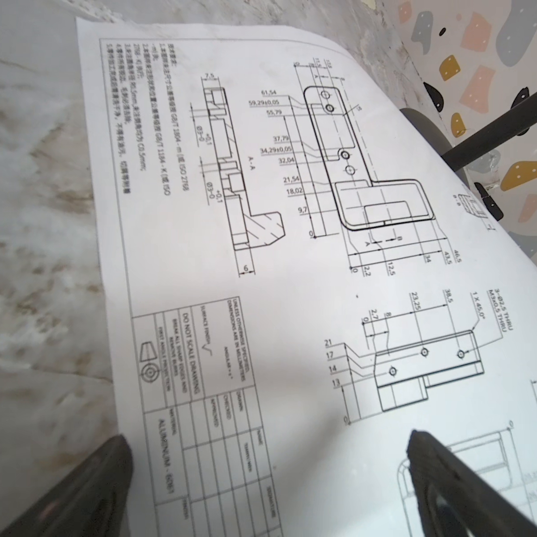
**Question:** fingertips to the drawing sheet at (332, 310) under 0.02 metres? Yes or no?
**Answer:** no

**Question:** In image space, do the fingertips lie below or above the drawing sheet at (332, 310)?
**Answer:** below

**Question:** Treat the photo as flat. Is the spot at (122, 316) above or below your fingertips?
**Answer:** above

